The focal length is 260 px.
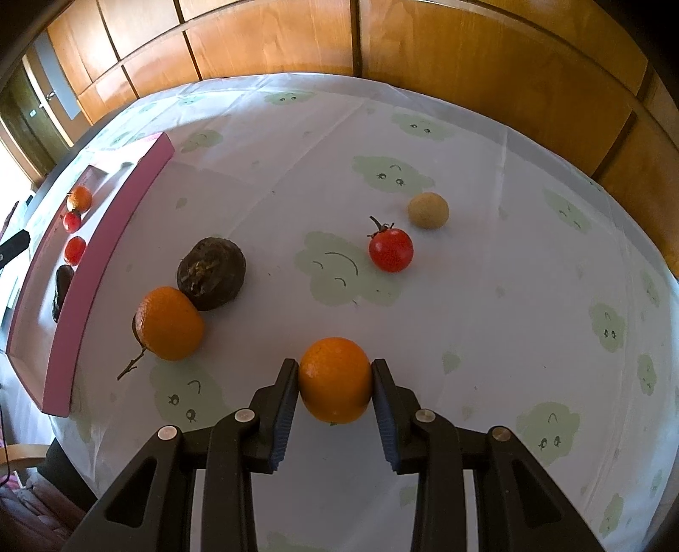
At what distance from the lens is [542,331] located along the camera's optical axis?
13.4 cm

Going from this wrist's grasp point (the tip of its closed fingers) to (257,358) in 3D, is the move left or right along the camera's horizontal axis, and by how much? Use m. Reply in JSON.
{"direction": "left", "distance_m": 0.043}

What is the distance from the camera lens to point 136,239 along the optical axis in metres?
0.174

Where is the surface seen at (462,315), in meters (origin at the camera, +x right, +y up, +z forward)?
(0.076, -0.011, 0.142)

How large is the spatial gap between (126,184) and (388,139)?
0.811 ft

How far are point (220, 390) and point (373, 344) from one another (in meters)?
0.089

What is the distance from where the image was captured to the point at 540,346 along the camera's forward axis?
13.1 cm

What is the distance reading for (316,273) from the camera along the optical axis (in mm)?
157

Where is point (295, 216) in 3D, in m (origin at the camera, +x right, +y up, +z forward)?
(-0.027, 0.056, 0.173)

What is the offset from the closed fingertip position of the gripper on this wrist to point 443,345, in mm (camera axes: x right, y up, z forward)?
(60, 10, 7)

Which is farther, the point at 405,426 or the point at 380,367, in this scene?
the point at 380,367

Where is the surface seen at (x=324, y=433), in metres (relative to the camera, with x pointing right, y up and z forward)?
(-0.005, -0.069, 0.121)

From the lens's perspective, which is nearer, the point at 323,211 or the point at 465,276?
the point at 465,276

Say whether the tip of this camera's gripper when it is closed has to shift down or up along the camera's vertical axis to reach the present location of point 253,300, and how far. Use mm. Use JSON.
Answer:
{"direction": "up", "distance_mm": 35}

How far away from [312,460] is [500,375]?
0.116 m

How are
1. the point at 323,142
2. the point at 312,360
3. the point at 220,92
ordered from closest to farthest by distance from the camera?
1. the point at 312,360
2. the point at 323,142
3. the point at 220,92

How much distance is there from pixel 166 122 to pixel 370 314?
0.401 metres

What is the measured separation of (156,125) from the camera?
0.268 meters

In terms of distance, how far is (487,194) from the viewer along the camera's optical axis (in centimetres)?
17.8

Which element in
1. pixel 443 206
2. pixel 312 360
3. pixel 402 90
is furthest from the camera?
pixel 402 90

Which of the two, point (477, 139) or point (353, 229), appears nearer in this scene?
point (353, 229)

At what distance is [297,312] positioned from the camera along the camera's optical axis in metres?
0.147

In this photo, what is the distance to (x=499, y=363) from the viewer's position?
130 millimetres

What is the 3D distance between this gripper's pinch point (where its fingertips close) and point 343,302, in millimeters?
39

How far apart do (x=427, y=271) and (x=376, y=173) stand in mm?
91

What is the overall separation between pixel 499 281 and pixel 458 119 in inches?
8.26

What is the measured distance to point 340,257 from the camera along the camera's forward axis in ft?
0.525
